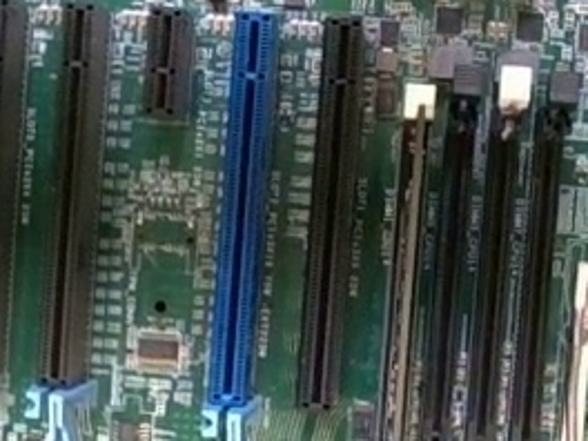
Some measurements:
(1) In this picture, how far from the camera is the spot at pixel (201, 157)? (in millimeters) Return JSON.
Solution: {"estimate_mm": 212}
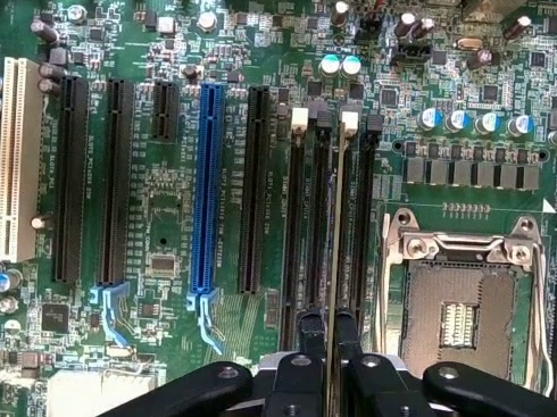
(2) In this picture, how far from the camera is the spot at pixel (188, 350)? (in millimeters) Return JSON.
Solution: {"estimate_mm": 204}
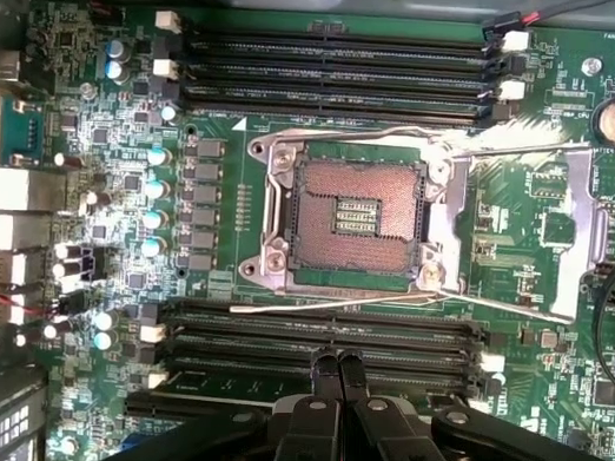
(3) In this picture, how far from the camera is the spot at pixel (543, 101)? (in millimeters) Return JSON.
Solution: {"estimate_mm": 207}
